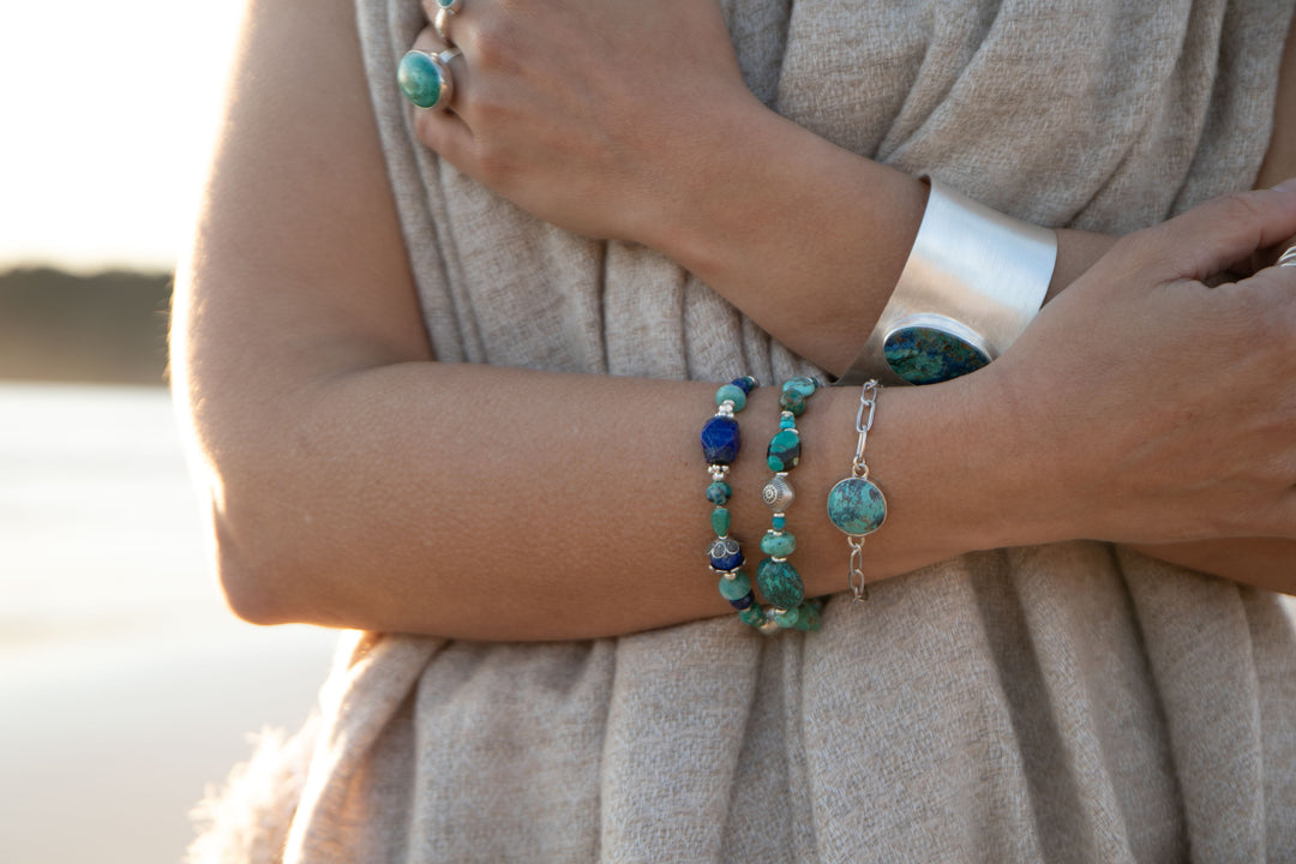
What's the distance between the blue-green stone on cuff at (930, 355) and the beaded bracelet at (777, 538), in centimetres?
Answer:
6.5 centimetres
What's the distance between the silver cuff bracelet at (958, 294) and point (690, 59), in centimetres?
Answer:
9.9 centimetres
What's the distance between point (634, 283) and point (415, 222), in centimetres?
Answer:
6.9 centimetres
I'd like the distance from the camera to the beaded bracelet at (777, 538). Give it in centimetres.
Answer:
34.8 centimetres
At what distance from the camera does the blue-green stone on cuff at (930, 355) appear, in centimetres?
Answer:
36.4 centimetres
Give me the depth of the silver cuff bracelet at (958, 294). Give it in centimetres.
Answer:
36.2 centimetres
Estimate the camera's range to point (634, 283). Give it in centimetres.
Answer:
39.7 centimetres
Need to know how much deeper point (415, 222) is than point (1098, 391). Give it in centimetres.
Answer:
7.7 centimetres
